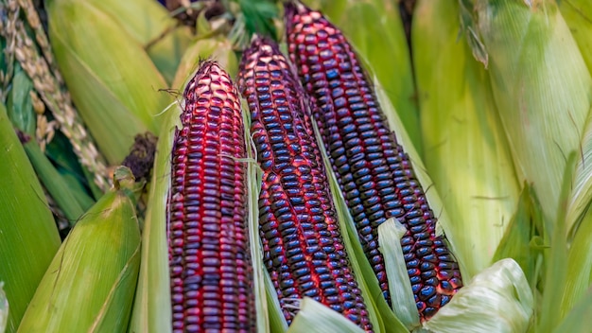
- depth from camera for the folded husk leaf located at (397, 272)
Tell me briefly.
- It's roughly 546mm from the lens.
